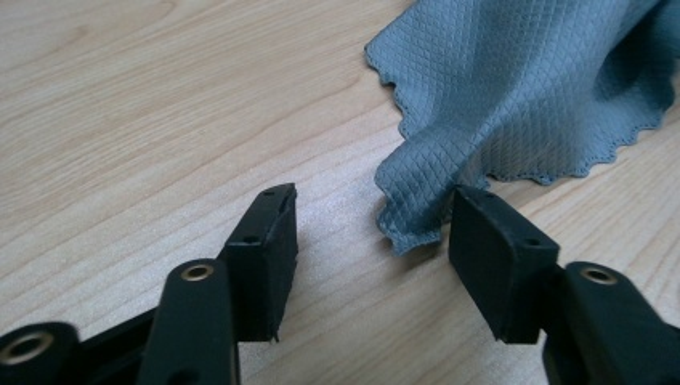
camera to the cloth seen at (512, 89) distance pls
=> 0.108 m.
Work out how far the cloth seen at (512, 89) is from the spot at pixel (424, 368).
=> 0.086 m.
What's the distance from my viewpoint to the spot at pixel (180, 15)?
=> 0.167 m.
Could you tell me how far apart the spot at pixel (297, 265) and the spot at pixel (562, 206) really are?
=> 0.090 m.
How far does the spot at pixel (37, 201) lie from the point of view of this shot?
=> 0.117 m.
